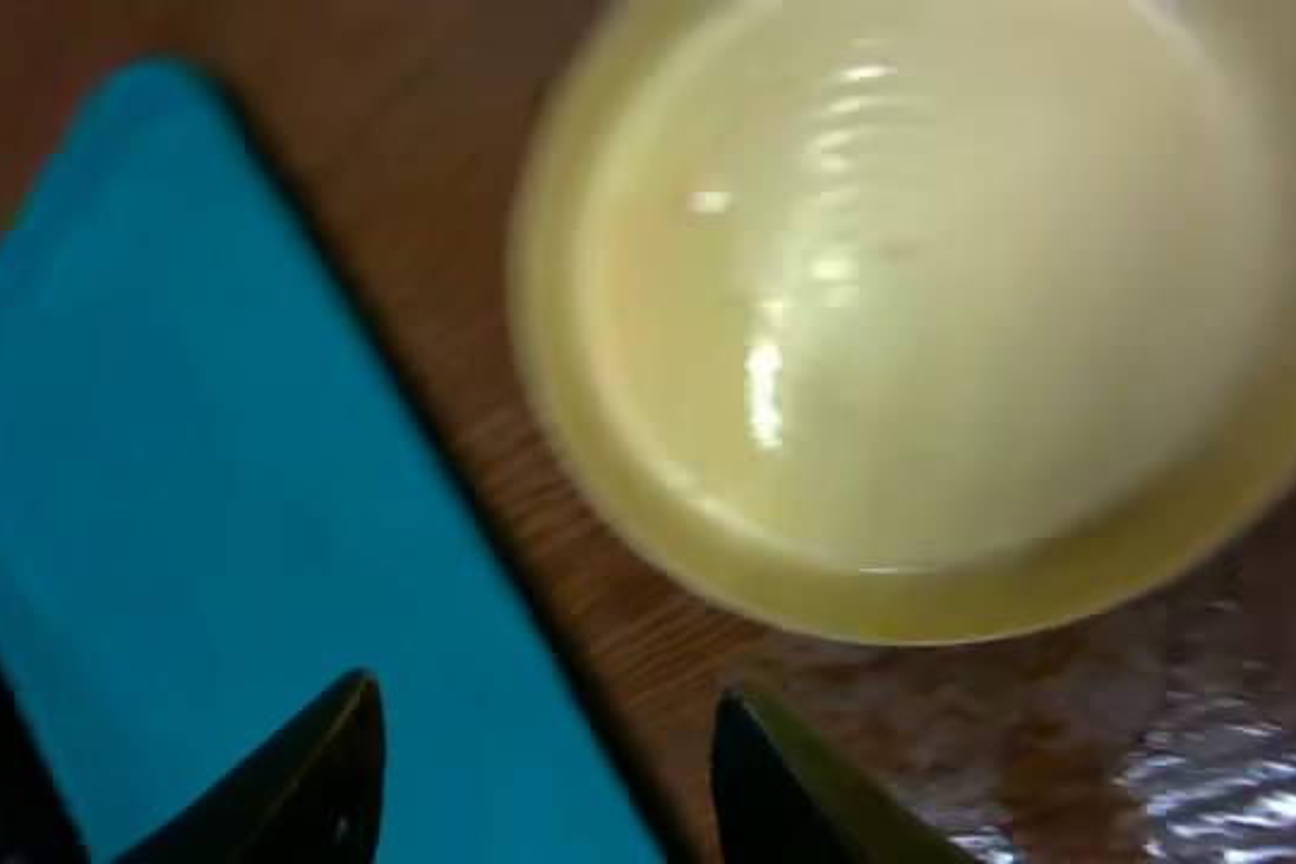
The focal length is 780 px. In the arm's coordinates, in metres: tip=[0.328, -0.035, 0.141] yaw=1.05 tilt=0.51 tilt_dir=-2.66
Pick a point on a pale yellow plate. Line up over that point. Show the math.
Pale yellow plate: pixel (961, 603)
Where the gripper would land: (763, 478)
Gap right in the image: about 0.053 m
Gap up in the image: about -0.027 m
Image right, in the arm's axes = (cos(yaw), sin(yaw)) = (cos(1.05), sin(1.05)) = (0.498, 0.867)
Image up, in the arm's axes = (-sin(yaw), cos(yaw)) = (-0.867, 0.498)
Move = gap right * image right + gap up * image up = 0.053 * (0.498, 0.867) + (-0.027) * (-0.867, 0.498) = (0.050, 0.033) m
New position = tip + move = (0.328, -0.035) + (0.050, 0.033) = (0.378, -0.002) m
Distance to move = sqrt(0.050^2 + 0.033^2) = 0.060 m
Lined up before moving (within 0.02 m)? 0.060 >= 0.02, so no
